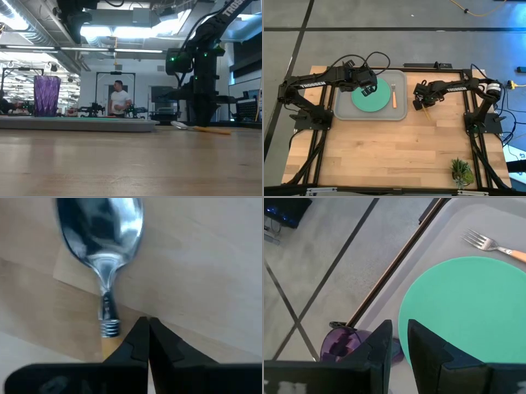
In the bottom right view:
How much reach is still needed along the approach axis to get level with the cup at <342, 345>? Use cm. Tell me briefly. Around 14.9 centimetres to go.
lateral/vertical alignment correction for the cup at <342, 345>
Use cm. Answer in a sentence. Move 7.5 centimetres to the left and 11.7 centimetres down to align with the cup at <342, 345>.
